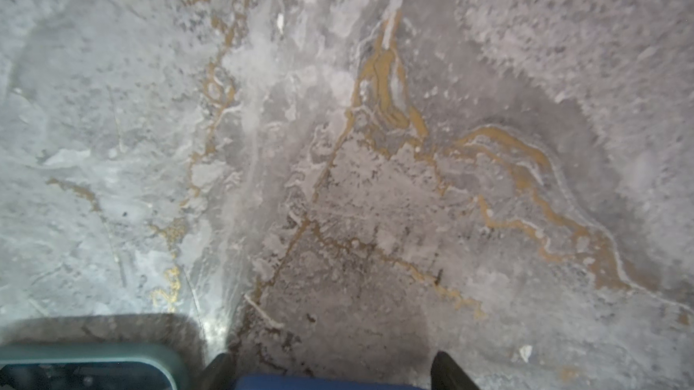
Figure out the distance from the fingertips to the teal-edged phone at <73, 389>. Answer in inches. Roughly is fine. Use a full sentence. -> The gap from the gripper tips to the teal-edged phone at <73, 389> is around 3 inches.
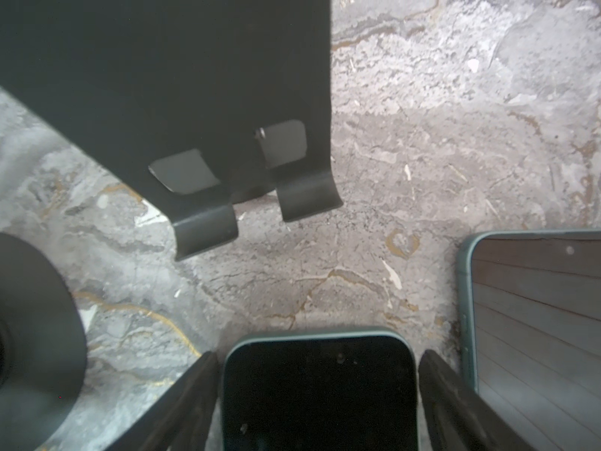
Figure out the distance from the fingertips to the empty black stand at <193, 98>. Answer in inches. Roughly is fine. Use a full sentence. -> The gap from the gripper tips to the empty black stand is around 4 inches.
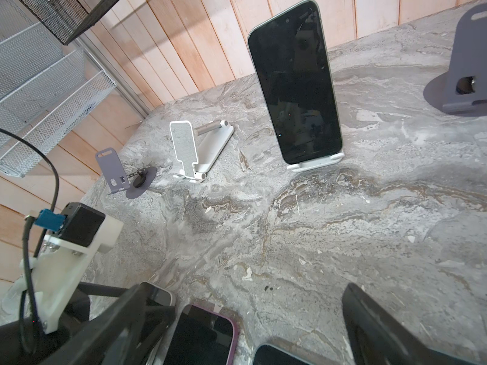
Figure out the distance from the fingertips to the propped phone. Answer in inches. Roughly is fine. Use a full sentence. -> The gap from the gripper tips to the propped phone is around 8 inches.
